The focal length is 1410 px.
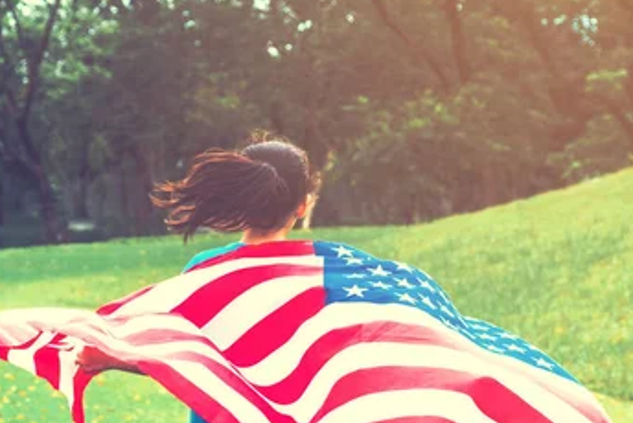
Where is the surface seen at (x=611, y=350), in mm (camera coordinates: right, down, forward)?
(3363, 1586, 16255)

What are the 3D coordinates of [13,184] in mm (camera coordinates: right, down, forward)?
(-13456, -1195, 62350)

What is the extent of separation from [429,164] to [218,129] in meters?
11.2

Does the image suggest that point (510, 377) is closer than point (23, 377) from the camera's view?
Yes

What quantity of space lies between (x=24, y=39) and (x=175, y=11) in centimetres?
770

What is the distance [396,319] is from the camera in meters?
4.79

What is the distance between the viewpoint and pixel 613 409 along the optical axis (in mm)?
14047

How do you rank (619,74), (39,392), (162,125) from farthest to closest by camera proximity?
1. (162,125)
2. (619,74)
3. (39,392)

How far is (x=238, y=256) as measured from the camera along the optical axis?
4.87 meters

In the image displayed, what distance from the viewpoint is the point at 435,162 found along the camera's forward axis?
38.0 metres

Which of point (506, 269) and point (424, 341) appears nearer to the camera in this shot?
point (424, 341)

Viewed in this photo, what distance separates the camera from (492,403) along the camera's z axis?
460 cm

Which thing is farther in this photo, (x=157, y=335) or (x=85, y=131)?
(x=85, y=131)

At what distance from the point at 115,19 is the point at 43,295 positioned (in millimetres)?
25003

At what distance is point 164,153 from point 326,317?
156ft

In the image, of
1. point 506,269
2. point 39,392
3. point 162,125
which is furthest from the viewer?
point 162,125

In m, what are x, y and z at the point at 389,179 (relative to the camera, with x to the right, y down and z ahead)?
(2.00, -0.89, 39.19)

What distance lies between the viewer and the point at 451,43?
42.3m

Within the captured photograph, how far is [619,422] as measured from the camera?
44.2 ft

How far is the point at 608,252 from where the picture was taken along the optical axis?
69.3 ft

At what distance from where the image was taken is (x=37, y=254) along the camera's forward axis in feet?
104

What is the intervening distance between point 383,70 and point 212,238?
1453cm

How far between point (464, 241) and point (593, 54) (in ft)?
69.6
